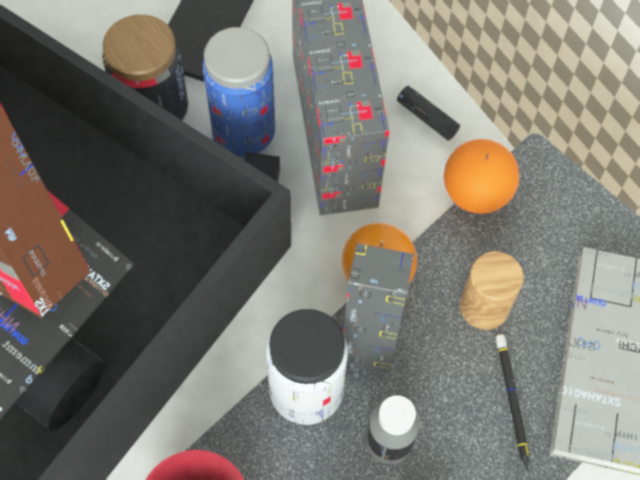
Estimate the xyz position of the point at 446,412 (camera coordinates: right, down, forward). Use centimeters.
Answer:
(11.7, 16.0, 105.1)

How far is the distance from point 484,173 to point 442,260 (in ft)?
0.319

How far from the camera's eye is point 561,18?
145.8cm

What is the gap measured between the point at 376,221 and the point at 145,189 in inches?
9.24

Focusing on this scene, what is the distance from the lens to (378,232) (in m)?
1.056

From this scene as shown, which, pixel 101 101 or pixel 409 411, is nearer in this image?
pixel 409 411

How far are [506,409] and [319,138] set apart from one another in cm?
30.5

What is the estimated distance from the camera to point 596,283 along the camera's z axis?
108.4 cm

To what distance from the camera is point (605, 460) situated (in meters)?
1.012

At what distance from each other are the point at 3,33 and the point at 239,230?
0.303m

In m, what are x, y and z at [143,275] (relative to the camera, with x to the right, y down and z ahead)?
(-0.172, 0.035, 1.102)

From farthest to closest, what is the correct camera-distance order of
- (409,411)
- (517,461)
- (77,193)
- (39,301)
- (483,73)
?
(483,73)
(77,193)
(517,461)
(409,411)
(39,301)

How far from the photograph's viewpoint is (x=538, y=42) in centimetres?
153.9

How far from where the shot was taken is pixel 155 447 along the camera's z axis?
1.034 metres

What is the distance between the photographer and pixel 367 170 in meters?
1.062

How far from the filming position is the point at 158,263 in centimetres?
110.8

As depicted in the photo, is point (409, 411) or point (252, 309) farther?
point (252, 309)
